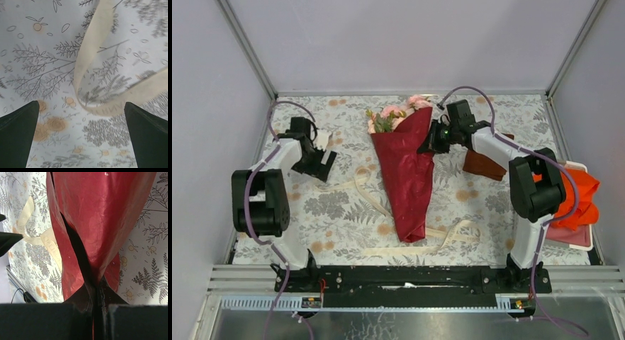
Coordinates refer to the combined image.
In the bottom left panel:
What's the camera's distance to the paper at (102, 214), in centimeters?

Approximately 7.7cm.

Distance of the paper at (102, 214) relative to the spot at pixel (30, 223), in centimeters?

Approximately 40.3cm.

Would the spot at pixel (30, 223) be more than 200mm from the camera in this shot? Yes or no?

Yes.

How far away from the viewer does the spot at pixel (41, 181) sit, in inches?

Approximately 13.6in.

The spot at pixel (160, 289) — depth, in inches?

Approximately 8.0in.

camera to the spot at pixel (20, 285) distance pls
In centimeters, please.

Approximately 68.1cm.

